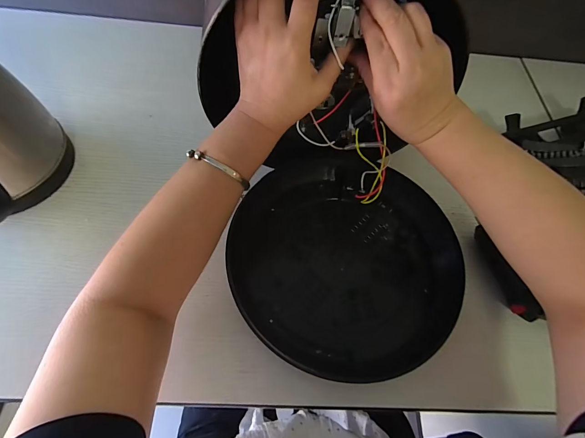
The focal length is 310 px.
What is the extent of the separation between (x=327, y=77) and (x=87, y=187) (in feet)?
1.080

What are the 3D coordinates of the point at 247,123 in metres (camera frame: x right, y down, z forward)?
(-0.040, -0.086, 0.279)

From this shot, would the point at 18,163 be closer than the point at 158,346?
No

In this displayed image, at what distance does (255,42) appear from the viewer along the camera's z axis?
258 mm

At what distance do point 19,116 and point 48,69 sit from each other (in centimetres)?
22.6

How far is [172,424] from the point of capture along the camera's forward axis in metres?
0.508

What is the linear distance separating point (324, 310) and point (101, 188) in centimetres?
32.0

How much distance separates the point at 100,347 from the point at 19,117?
0.285 metres

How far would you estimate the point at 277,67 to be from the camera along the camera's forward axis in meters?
0.257

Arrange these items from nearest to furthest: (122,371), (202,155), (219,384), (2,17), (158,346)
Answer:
(122,371), (158,346), (202,155), (219,384), (2,17)

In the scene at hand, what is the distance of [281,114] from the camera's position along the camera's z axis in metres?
0.277

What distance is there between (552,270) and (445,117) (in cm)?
15.3

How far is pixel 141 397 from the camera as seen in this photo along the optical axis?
0.213 metres

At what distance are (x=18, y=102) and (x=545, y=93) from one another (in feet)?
2.667

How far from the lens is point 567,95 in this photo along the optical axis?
0.573m

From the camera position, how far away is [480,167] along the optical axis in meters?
0.268

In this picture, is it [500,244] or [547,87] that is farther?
[547,87]

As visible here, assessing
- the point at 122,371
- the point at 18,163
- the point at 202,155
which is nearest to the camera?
the point at 122,371

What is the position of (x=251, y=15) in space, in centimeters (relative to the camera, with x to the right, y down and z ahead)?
(-3.4, -16.8, 25.7)

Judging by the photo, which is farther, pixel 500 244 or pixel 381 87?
pixel 500 244

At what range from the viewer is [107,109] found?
0.471 m

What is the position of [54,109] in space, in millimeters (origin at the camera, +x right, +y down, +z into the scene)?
(-343, -159, 450)

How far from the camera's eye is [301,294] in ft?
1.142
